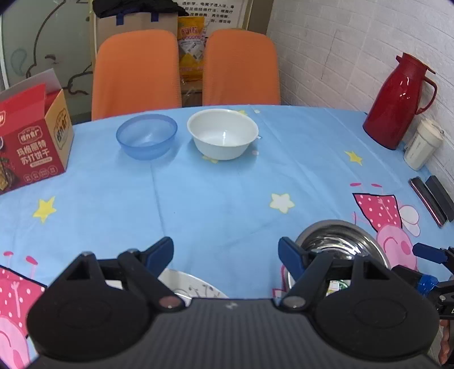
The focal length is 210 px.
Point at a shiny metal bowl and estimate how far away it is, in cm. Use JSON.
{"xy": [342, 238], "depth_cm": 23.9}
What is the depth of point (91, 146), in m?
0.327
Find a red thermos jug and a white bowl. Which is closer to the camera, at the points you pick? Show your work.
Red thermos jug: pixel (394, 108), depth ~ 43.6 cm
White bowl: pixel (223, 133), depth ~ 38.3 cm
Comparison: 38.3 < 43.6
Answer: white bowl
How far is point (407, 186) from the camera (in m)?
0.399
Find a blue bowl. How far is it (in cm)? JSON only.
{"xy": [147, 136], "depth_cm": 36.1}
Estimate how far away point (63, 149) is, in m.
0.273
